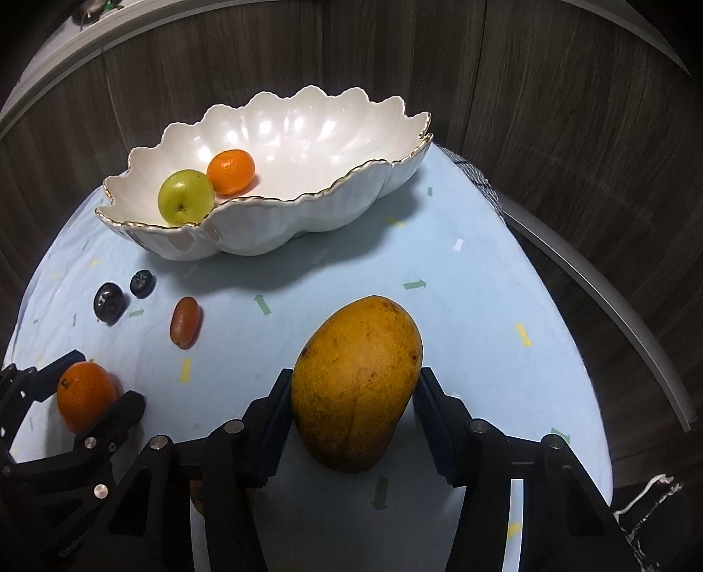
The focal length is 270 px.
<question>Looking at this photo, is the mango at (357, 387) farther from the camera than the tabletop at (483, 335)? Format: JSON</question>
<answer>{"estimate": false}</answer>
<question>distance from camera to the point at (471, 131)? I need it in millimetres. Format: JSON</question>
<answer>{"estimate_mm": 298}</answer>
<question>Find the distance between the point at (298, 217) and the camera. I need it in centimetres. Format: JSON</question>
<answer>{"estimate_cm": 12.4}</answer>
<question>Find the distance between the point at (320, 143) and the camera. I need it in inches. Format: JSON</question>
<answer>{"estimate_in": 10.3}</answer>
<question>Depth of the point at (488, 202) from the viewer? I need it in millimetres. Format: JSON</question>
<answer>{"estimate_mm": 204}</answer>
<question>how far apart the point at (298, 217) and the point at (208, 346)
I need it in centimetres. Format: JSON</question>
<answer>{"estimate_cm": 8.6}</answer>
